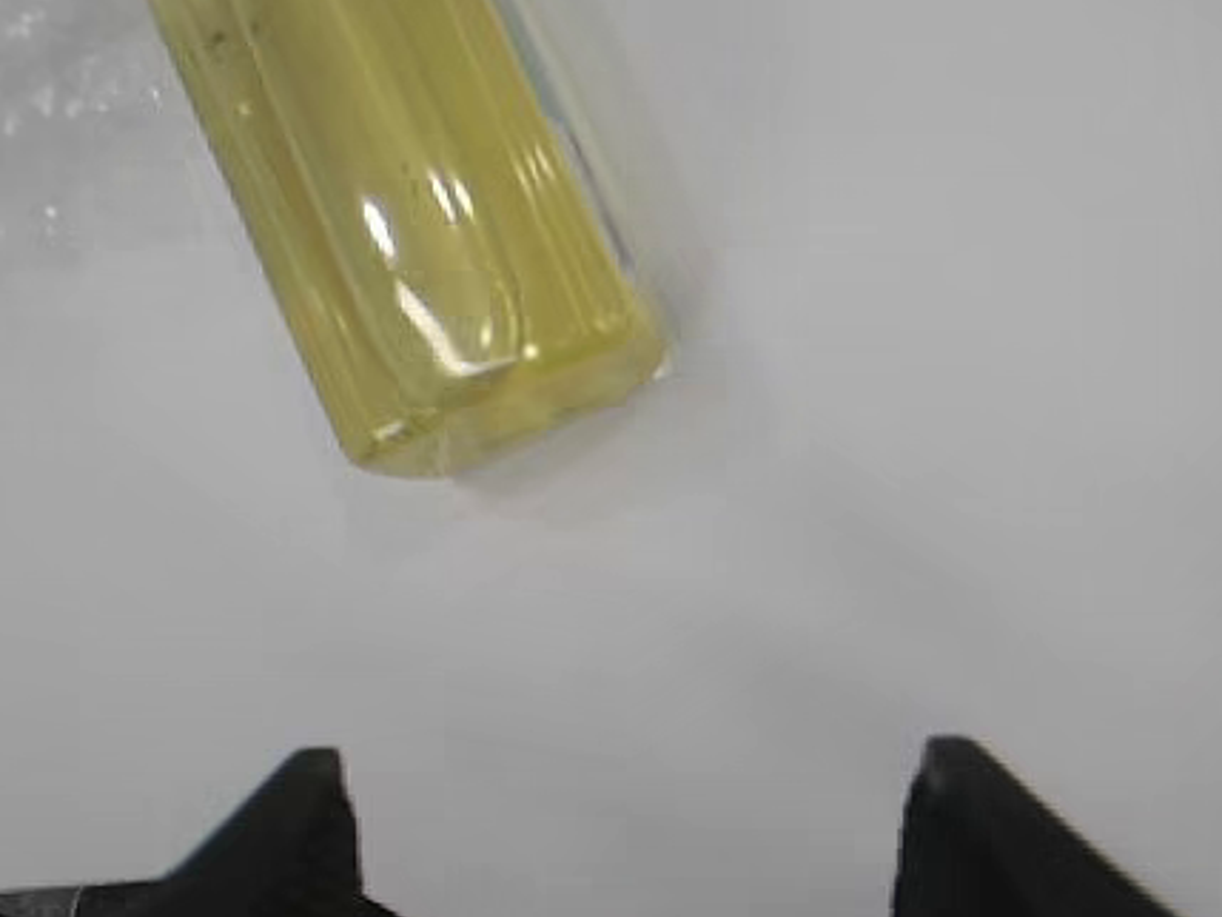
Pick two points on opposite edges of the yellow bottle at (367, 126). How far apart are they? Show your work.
Physical size ≈ 5.7 cm
Endpoints: (231, 187), (520, 59)
Size in pixels = √((520 - 231)² + (187 - 59)²) = 316 px
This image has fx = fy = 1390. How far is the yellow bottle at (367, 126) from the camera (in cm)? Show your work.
Distance = focal length · physical size / size in pixels = 1390 · 5.7 / 316 = 25.1 cm
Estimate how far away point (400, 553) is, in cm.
30.3
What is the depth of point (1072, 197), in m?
0.280
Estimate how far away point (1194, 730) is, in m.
0.276
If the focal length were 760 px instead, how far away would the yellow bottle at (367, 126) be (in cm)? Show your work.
Distance = focal length · physical size / size in pixels = 760 · 5.7 / 316 = 13.7 cm
